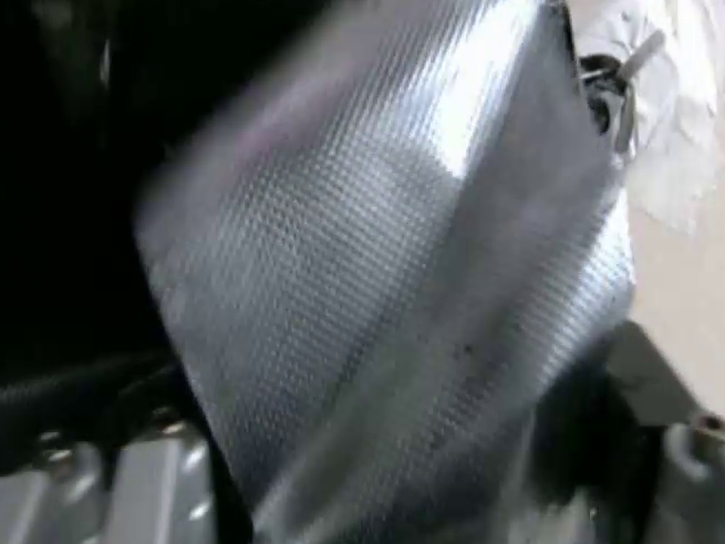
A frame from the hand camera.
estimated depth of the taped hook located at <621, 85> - 266 mm
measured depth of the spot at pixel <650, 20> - 270 mm
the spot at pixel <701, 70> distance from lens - 270 mm
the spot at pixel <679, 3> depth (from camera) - 271 mm
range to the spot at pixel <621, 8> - 270 mm
